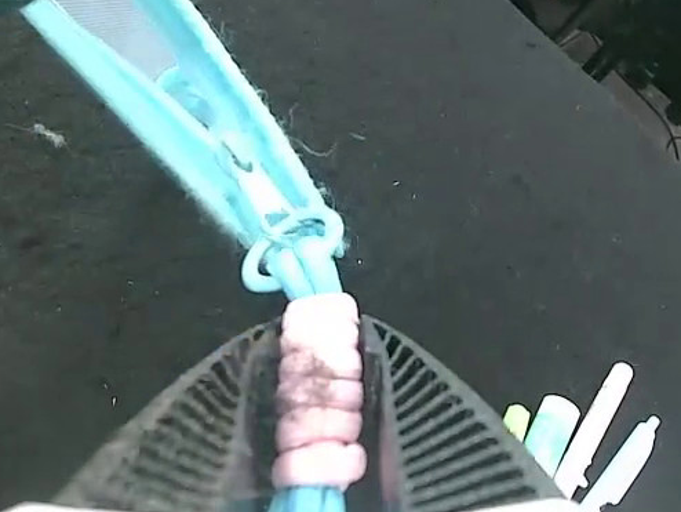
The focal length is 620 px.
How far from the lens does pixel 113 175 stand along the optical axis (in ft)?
1.07

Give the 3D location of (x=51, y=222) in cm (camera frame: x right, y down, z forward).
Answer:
(-14.0, -1.6, 30.9)

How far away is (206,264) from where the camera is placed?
0.32m

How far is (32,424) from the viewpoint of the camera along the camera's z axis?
276 mm

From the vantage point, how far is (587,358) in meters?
0.36

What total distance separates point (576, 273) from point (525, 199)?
5.5 cm

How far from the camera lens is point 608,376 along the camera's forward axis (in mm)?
355

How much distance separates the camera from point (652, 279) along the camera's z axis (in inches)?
15.38

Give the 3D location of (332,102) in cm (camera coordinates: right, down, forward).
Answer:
(-0.5, -9.4, 38.2)

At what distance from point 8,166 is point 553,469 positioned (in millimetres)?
313

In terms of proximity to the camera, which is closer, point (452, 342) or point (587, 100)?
point (452, 342)

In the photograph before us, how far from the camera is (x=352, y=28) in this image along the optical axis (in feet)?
1.34

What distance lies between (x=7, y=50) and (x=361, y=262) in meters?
0.22

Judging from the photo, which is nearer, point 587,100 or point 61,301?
point 61,301

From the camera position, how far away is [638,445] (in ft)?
1.12

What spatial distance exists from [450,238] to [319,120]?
0.10m

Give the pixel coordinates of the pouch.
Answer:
(135, 21)
